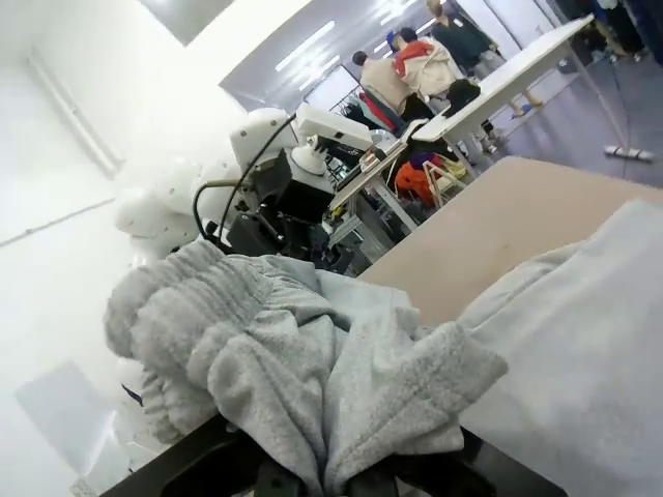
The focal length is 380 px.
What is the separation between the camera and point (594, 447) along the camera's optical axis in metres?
0.176

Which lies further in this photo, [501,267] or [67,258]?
[67,258]

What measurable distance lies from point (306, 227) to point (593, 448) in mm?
321

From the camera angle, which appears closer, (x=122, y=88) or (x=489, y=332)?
(x=489, y=332)

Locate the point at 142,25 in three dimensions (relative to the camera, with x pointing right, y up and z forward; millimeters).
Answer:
(-2161, 2702, 3310)

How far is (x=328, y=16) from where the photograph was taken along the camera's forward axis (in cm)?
405.3

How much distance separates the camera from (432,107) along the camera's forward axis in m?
3.478

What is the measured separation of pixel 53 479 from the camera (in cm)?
164.6

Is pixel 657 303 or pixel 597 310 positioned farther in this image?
pixel 597 310

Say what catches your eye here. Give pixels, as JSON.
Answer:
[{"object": "gathered band", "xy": [217, 331]}]

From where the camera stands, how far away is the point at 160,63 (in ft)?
11.394

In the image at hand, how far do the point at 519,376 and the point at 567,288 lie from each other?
0.285 feet

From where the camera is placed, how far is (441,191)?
2.922 metres

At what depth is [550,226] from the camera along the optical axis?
0.407 meters

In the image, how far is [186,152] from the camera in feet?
12.413

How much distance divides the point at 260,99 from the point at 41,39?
3.489 meters

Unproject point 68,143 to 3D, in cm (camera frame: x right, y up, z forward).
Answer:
(-322.6, 145.7, 367.1)

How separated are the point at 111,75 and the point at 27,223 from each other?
2.004 metres
